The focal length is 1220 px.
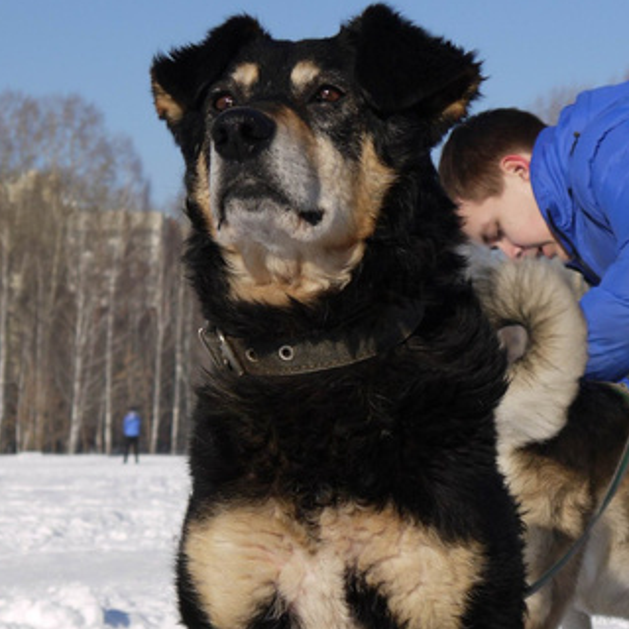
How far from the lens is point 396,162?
8.70 ft

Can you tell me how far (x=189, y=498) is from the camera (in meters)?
2.44

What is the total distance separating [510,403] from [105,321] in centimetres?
3435

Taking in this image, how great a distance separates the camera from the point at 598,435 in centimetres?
425

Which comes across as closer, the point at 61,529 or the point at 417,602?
the point at 417,602

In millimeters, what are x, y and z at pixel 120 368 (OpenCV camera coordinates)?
(-6023, 1691, 38161)

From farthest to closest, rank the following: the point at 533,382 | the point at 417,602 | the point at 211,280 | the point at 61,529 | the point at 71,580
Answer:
the point at 61,529 > the point at 71,580 > the point at 533,382 > the point at 211,280 > the point at 417,602

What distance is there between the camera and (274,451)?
2.33 meters

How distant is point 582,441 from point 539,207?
0.87 metres

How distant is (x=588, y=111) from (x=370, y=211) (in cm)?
191

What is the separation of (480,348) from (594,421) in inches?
73.8

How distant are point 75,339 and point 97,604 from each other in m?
29.7

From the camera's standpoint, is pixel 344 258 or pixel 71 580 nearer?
pixel 344 258

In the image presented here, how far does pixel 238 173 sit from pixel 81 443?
36.0m

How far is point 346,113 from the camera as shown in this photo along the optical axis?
8.80 feet

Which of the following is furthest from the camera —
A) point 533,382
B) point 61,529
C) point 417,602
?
point 61,529

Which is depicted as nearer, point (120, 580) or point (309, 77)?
point (309, 77)

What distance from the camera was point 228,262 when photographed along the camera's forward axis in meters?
2.66

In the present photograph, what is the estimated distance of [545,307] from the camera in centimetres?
364

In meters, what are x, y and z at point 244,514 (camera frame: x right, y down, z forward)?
(-0.13, 0.38, 2.30)

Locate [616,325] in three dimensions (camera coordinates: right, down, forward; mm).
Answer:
(940, 34, 3815)

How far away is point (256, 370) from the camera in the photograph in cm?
250

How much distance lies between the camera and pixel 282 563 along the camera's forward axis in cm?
226
